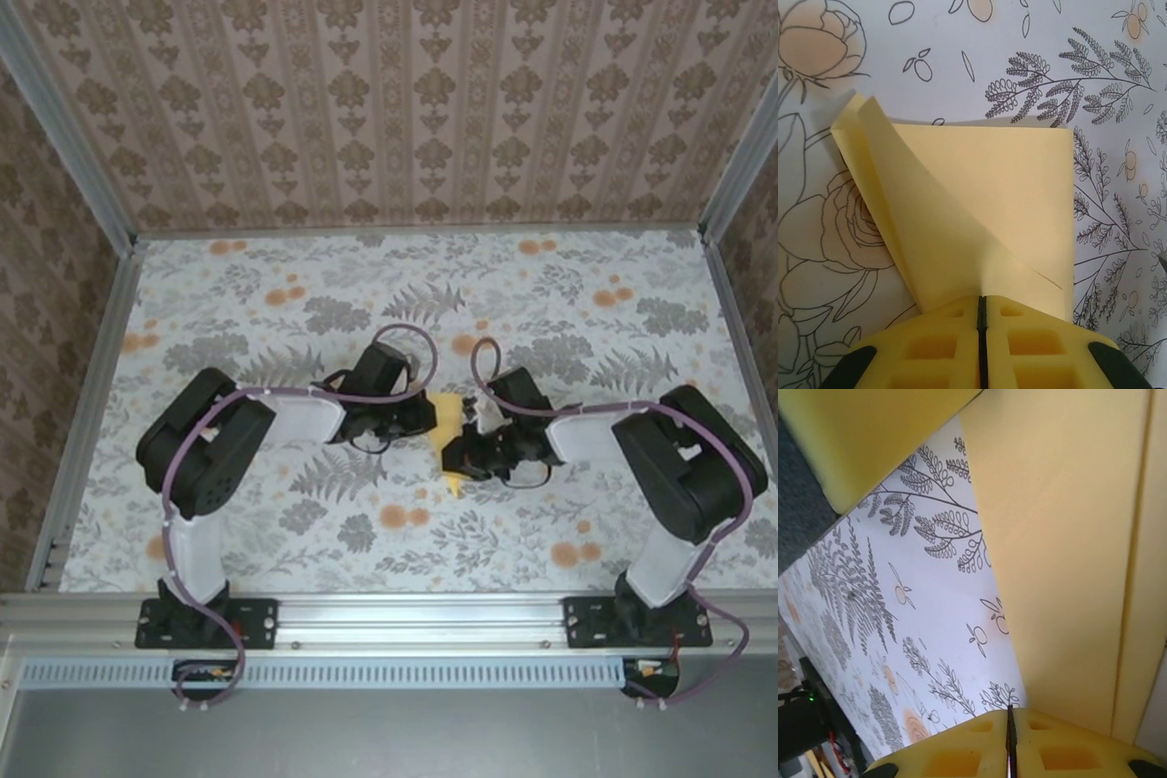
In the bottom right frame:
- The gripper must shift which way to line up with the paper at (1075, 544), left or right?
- Confirmed: right.
